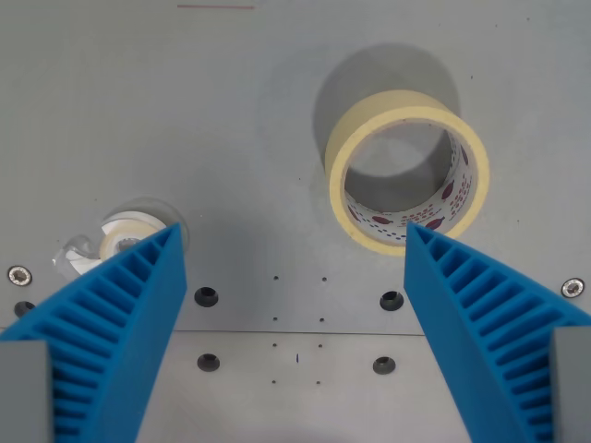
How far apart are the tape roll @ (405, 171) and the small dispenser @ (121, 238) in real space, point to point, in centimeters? approx. 19.6 cm
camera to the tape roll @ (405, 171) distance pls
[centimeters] approx. 37.7 cm
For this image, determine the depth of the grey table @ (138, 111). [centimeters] approx. 35.6 cm
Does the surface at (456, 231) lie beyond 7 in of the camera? yep
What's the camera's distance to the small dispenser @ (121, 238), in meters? approx. 0.376 m
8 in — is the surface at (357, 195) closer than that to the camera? nope
